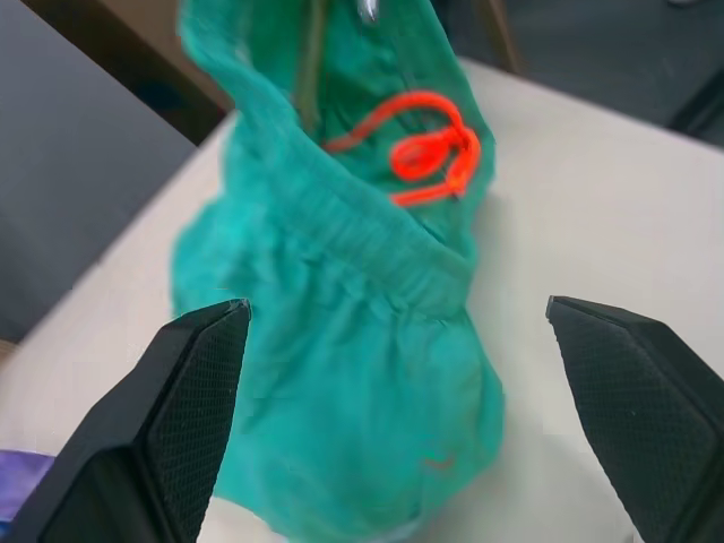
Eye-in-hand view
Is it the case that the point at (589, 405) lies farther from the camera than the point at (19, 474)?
No
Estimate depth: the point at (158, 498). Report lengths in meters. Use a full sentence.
The point at (158, 498) has a depth from the camera of 0.060 m.
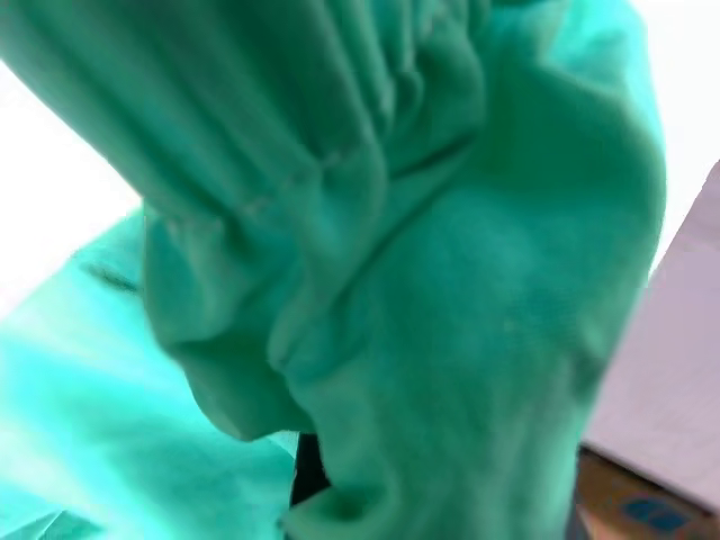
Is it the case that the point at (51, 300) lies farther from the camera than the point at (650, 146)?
Yes
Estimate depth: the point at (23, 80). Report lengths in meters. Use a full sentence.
The point at (23, 80) has a depth from the camera of 0.065 m.
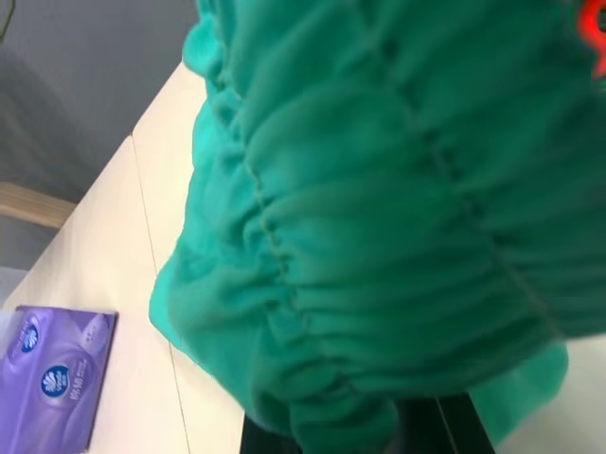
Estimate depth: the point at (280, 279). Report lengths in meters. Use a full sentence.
The point at (280, 279) has a depth from the camera of 0.064 m.
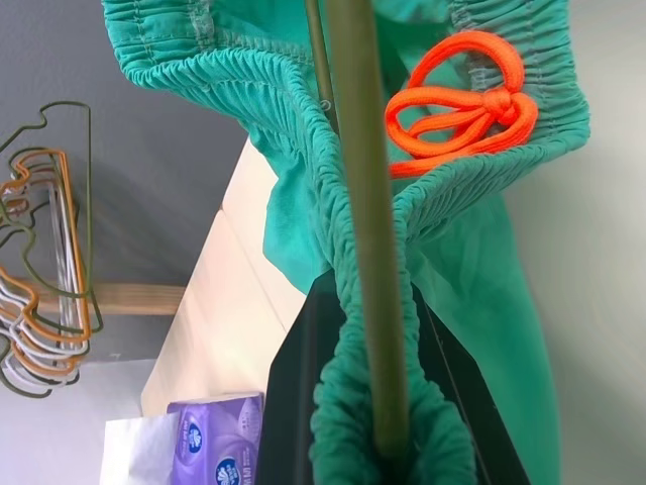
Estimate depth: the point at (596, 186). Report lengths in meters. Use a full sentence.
The point at (596, 186) has a depth from the camera of 0.198 m.
